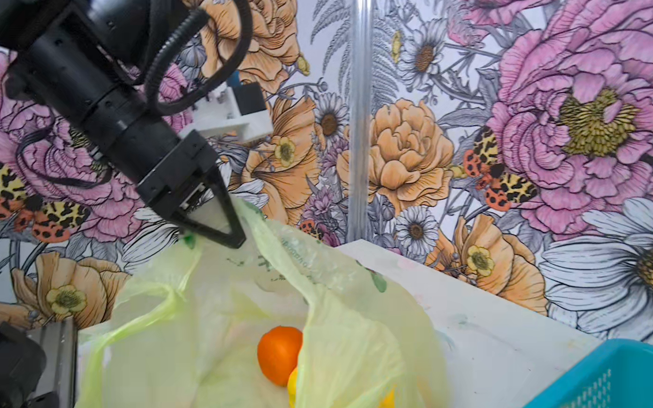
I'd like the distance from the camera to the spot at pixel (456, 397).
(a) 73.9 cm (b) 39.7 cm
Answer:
(b) 39.7 cm
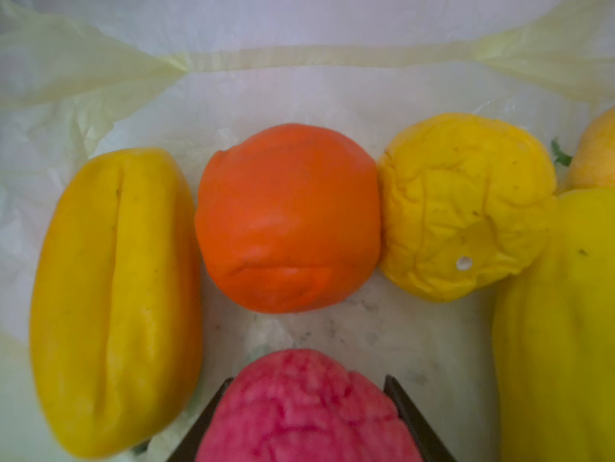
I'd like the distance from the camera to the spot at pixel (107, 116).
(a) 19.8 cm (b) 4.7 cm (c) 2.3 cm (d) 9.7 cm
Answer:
(a) 19.8 cm
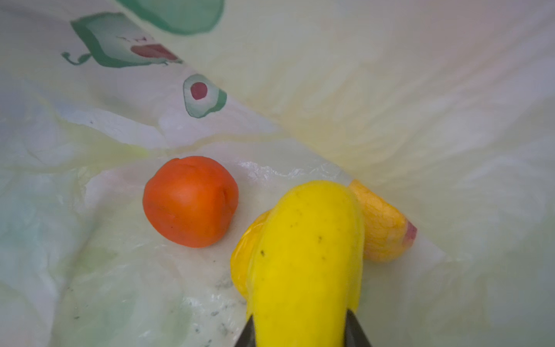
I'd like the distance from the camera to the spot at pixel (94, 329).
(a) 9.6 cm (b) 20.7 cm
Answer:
(b) 20.7 cm
